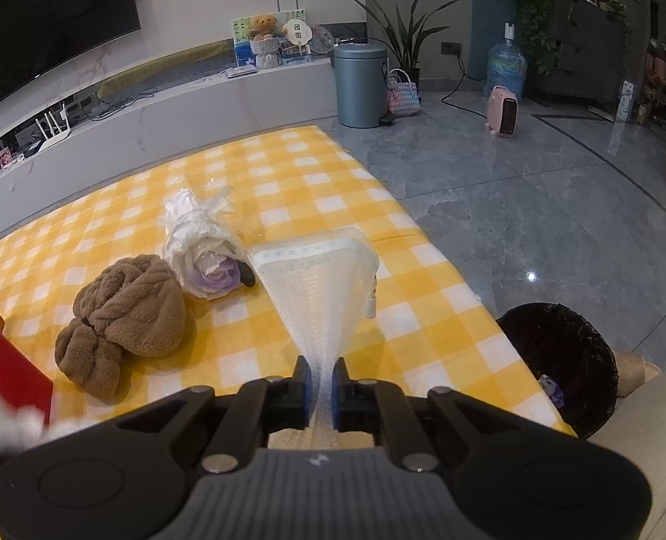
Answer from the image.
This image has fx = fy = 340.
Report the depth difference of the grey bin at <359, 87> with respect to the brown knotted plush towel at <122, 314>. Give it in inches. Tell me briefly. About 45.4 inches further away.
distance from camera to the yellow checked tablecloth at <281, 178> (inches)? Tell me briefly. 15.9 inches or so.
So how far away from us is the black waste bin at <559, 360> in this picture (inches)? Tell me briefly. Depth: 18.2 inches.
